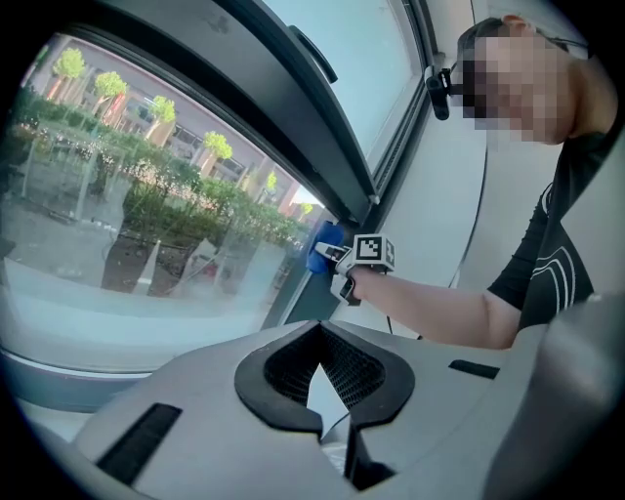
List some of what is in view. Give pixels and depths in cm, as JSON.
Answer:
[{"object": "cloth", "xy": [316, 262], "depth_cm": 38.6}]

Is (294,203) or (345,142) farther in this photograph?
(294,203)

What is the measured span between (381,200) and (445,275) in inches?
11.11

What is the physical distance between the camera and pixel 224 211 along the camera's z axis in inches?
9.89

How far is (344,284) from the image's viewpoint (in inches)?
12.30

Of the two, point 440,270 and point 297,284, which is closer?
point 440,270

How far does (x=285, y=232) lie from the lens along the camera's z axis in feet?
1.27

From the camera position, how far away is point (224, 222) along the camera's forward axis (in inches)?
10.31

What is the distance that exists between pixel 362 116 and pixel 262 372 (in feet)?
1.54

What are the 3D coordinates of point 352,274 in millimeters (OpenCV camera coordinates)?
(76, 56, 303)

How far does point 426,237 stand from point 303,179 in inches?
14.45

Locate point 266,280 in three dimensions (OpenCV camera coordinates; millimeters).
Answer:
(-149, 97, 424)

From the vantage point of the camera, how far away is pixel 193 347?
1.009ft

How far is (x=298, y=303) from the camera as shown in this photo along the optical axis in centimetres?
49.1

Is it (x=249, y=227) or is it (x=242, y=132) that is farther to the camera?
(x=249, y=227)

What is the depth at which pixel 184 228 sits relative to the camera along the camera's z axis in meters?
0.21

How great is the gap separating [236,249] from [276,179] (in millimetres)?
179

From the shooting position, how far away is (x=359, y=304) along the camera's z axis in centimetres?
33.9
